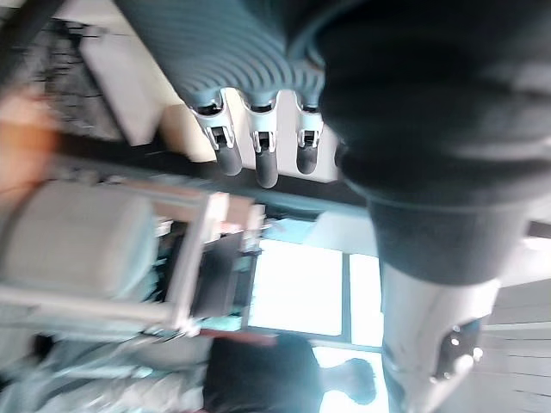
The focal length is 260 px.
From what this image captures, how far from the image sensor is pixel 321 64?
6.8 cm

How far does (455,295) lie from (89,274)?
3.350 ft

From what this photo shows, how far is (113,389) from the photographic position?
3.595ft

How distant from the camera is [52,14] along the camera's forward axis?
0.234 meters

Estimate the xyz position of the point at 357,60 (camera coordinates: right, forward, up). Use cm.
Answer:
(1.6, 5.5, 3.2)

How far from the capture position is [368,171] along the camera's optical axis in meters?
0.061

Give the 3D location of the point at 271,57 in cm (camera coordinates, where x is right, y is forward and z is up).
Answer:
(-0.3, 7.0, 4.2)

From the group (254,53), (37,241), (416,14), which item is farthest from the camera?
(37,241)

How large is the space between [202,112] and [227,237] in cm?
90.0

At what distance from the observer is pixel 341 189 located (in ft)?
0.697

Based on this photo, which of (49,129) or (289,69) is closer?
(289,69)

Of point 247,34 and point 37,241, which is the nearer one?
point 247,34

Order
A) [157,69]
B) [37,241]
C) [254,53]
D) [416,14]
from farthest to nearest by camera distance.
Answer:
[37,241] > [157,69] > [254,53] > [416,14]

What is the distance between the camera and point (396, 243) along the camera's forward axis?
0.062 m

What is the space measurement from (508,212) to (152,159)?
0.651ft

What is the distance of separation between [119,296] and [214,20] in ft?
3.344

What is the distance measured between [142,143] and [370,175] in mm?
181

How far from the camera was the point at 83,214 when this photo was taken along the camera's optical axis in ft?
2.938

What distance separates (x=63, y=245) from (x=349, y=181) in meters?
1.071

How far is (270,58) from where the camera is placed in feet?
0.230

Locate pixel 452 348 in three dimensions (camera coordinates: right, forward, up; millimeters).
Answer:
(48, 73, -38)

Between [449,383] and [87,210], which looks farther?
[87,210]

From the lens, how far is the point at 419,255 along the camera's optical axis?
2.35 inches
